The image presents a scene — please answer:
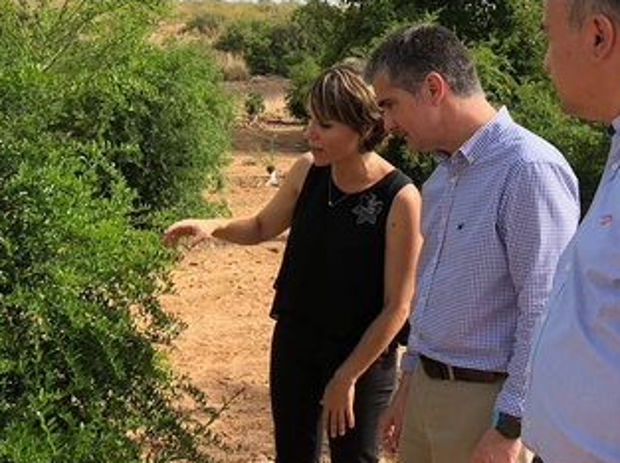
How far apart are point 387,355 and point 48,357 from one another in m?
1.15

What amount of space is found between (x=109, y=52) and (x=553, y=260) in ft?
6.02

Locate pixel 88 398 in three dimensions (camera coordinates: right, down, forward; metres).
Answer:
(-0.70, 0.53, 3.20)

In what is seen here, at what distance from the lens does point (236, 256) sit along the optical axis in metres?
10.8

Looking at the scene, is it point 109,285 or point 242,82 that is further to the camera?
point 242,82

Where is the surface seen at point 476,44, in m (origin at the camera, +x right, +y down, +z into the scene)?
(1.99, -2.24, 13.00)

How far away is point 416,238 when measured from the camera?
3.35 metres

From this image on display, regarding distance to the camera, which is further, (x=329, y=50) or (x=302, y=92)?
(x=302, y=92)

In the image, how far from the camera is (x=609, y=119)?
2.13 meters

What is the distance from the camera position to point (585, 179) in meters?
7.51

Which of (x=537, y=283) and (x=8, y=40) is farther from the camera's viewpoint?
(x=8, y=40)

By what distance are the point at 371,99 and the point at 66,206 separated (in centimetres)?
100

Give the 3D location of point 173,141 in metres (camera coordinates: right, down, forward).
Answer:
(-1.58, -1.03, 11.96)

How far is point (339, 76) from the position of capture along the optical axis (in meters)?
3.36

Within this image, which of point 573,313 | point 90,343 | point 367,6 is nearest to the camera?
point 573,313

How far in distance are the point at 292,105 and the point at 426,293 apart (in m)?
17.8

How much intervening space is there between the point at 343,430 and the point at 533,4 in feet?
30.0

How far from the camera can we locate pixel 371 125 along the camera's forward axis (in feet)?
10.9

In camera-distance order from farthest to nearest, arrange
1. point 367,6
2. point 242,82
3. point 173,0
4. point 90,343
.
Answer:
point 242,82 > point 367,6 > point 173,0 > point 90,343

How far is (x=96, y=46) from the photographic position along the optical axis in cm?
380

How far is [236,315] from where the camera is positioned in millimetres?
8437

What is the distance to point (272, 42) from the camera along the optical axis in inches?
1311

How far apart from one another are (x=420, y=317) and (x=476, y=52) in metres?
9.13
